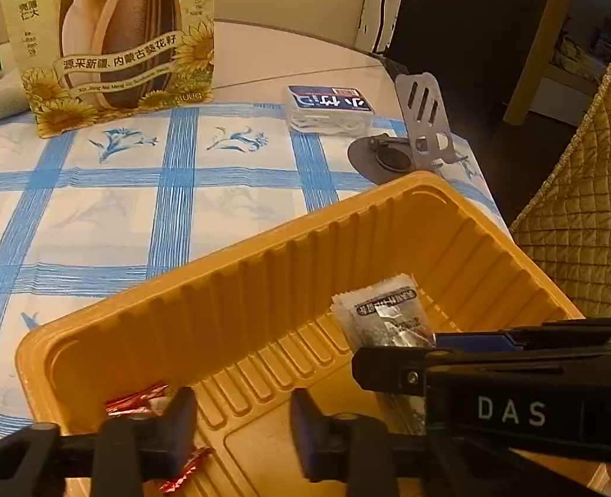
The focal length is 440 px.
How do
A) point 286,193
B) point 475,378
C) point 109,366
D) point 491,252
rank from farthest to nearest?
point 286,193 > point 491,252 > point 109,366 > point 475,378

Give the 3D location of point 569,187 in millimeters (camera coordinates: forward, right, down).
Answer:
(675, 474, -116)

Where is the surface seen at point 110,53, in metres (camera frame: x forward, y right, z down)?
(0.352, -0.174, -0.188)

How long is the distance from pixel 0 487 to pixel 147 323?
0.460ft

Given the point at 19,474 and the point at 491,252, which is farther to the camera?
the point at 491,252

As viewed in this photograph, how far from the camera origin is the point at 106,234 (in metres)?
0.30

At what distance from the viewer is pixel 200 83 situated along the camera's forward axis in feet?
1.45

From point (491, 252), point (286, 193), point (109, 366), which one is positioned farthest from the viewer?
point (286, 193)

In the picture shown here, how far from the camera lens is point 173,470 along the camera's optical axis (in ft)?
0.28

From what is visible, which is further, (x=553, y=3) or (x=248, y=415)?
(x=553, y=3)

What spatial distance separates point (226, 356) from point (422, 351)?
121mm

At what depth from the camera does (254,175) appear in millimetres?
370

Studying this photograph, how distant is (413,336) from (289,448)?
0.09 metres

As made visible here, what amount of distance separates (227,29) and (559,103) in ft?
9.22

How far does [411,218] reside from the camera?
0.962 ft

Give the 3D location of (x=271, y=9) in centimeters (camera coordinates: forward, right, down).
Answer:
(96.9, -6.4, -59.4)

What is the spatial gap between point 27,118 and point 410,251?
40.9 cm

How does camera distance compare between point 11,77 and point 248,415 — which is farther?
point 11,77

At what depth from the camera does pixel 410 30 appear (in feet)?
2.42

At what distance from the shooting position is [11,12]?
0.867ft

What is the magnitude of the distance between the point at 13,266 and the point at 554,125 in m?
3.24

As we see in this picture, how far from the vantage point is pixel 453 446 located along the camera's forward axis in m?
0.08

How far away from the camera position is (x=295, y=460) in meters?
0.21
